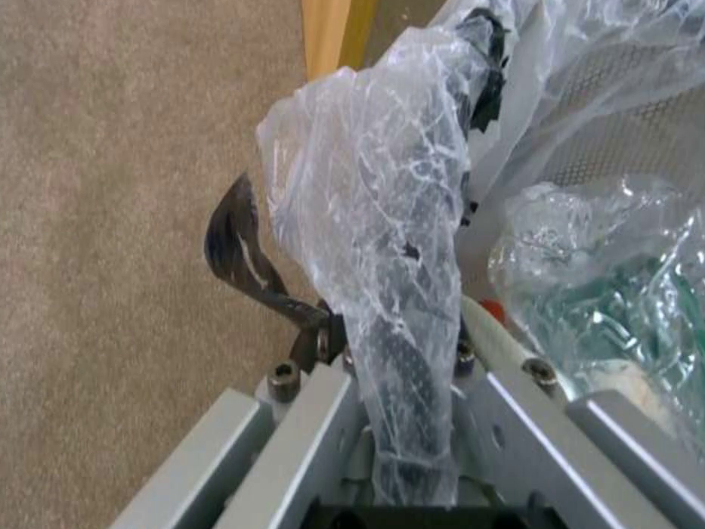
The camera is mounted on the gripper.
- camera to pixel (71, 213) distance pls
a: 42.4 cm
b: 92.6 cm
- a
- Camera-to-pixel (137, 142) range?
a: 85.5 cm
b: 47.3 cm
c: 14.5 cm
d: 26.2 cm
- b
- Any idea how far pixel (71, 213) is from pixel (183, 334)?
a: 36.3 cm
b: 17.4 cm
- b
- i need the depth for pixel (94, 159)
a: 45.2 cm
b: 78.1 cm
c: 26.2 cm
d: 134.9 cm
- a
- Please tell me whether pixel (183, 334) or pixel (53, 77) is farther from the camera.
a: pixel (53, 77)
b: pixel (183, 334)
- a
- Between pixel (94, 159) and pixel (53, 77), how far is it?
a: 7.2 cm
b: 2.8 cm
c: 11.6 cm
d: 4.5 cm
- c
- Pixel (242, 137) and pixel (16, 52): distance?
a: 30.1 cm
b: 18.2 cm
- a
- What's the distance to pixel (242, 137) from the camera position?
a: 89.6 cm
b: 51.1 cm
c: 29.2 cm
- b
